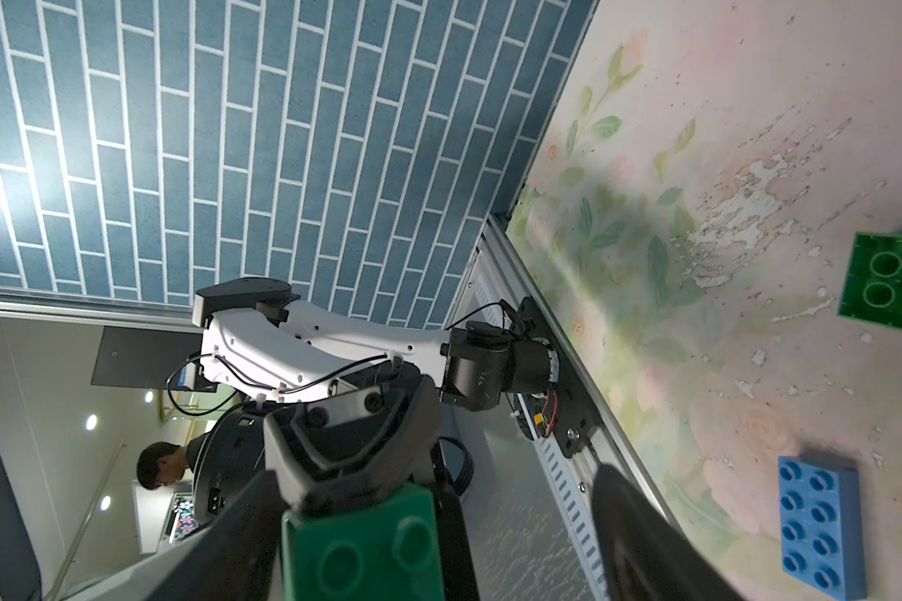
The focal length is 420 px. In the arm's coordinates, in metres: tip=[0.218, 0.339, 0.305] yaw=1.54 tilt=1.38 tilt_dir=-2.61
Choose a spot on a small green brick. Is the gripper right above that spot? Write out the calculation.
Small green brick: at (895, 282)
Where the gripper would land: right of the image
Gap right in the image ≈ -0.006 m
Gap up in the image ≈ 0.096 m
Image right, in the arm's axes = (cos(yaw), sin(yaw)) = (cos(1.54), sin(1.54)) = (0.031, 1.000)
Image up, in the arm's axes = (-sin(yaw), cos(yaw)) = (-1.000, 0.031)
Move = gap right * image right + gap up * image up = -0.006 * (0.031, 1.000) + 0.096 * (-1.000, 0.031) = (-0.096, -0.003) m
New position = tip + move = (0.218, 0.339) + (-0.096, -0.003) = (0.122, 0.336) m
Distance to move = sqrt((-0.096)^2 + (-0.003)^2) = 0.096 m
Lined up (within 0.02 m)? 0.096 >= 0.02, so no
